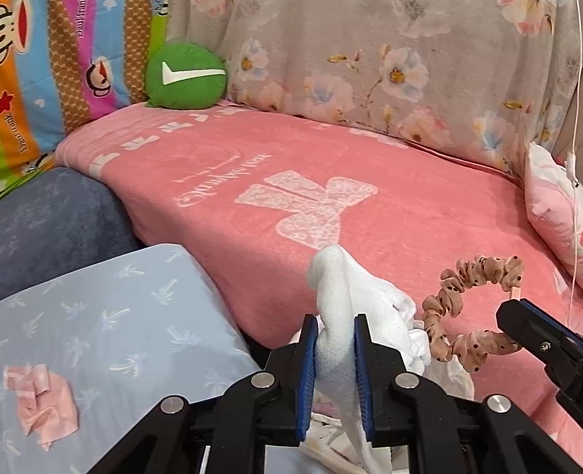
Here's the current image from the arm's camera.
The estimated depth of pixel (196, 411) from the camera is 72 millimetres.
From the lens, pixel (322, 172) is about 680 millimetres away.
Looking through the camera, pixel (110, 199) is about 688 millimetres away.
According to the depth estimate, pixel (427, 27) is 649 millimetres from the camera.
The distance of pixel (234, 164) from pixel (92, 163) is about 438 millimetres.
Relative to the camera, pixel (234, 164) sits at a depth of 689 millimetres.
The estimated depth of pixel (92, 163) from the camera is 696 millimetres.
